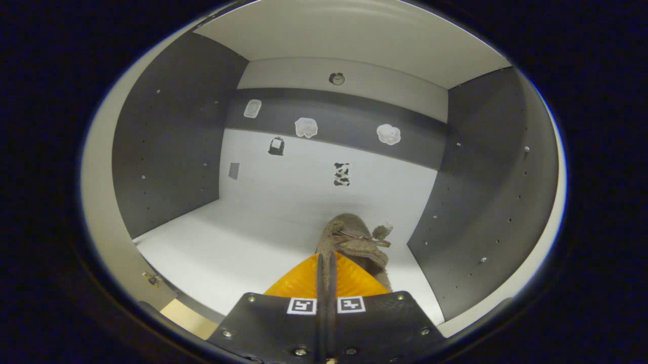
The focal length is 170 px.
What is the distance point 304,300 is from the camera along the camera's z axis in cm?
6.3

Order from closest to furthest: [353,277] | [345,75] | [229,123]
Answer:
[353,277] → [345,75] → [229,123]

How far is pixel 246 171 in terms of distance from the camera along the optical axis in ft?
1.09

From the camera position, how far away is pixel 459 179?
0.666 feet

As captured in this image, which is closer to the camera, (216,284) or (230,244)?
(216,284)

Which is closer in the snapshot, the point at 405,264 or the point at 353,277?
the point at 353,277

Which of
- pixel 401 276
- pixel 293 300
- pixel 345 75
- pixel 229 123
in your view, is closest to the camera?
pixel 293 300

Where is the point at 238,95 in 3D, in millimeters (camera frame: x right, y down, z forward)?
(-196, -233, 278)

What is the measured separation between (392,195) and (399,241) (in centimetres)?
13.4

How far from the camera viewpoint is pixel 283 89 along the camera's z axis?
10.79 inches

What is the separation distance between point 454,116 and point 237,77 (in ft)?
1.59

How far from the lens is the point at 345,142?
11.51 inches

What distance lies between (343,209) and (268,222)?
0.542 ft

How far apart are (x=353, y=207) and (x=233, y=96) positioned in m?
0.39

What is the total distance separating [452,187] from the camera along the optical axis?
220mm

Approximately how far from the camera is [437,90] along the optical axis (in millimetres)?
233

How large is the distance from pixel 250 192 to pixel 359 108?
1.008 feet

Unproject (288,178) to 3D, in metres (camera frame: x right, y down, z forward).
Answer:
(-0.074, -0.016, 0.324)

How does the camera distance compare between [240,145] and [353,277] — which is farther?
[240,145]

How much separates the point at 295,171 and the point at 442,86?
15.79 inches

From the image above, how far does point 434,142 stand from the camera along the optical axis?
0.875ft

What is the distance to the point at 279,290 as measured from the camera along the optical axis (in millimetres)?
80

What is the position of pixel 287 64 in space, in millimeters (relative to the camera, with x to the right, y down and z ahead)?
(-81, -300, 254)
